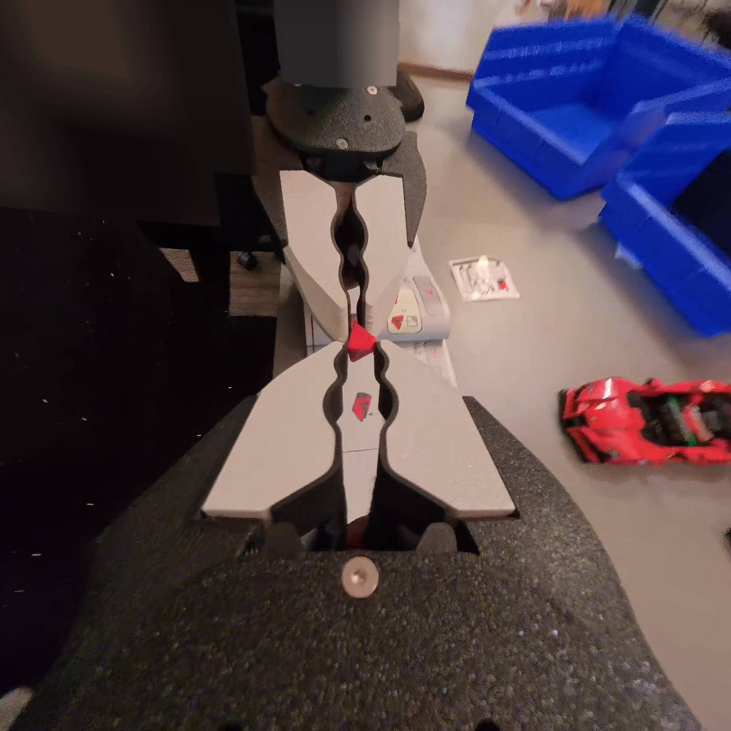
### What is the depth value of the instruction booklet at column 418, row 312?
~26.7 cm.

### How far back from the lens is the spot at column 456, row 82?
~52.0 cm.

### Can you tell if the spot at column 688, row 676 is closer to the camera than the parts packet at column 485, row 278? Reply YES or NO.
YES.

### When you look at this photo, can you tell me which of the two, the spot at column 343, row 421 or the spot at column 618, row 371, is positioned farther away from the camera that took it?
The spot at column 618, row 371.

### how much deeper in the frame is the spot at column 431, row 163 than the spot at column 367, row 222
~25.6 cm.

